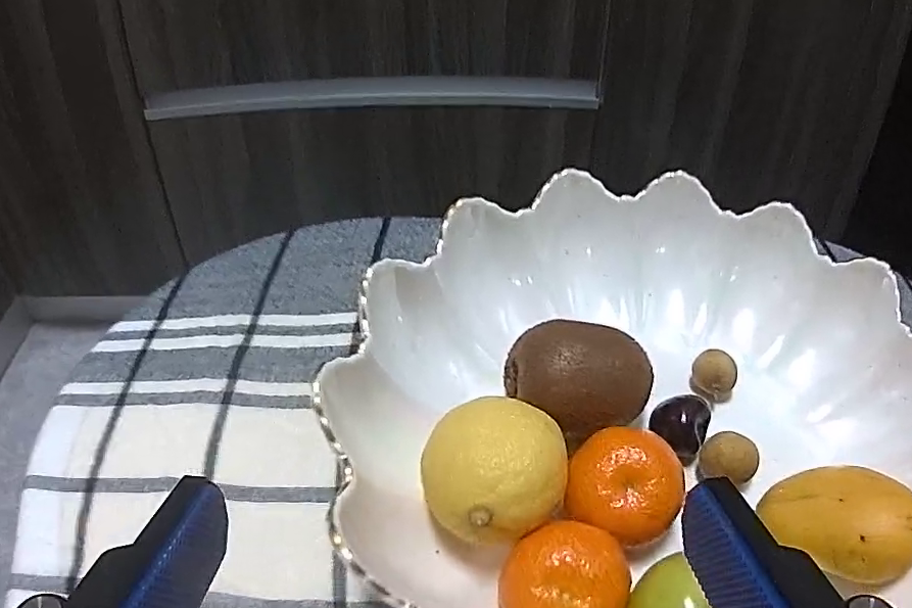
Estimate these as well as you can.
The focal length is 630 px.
After turning the picture upside down, would the lemon end up nearer the bottom edge than the kiwi? Answer: no
After the kiwi and the mango trade places, the kiwi ends up on which side of where it started in the image, right or left? Answer: right
If the goal is to get the mango nearer the photo's vertical midline, should I tap its left or right side? Answer: right
Pushing it away from the image centre, which direction does the white scalloped bowl near x=667, y=252 go: left or right? Answer: right
Trimming the picture strip by strip from its bottom, does the kiwi survive longer than the lemon? Answer: yes
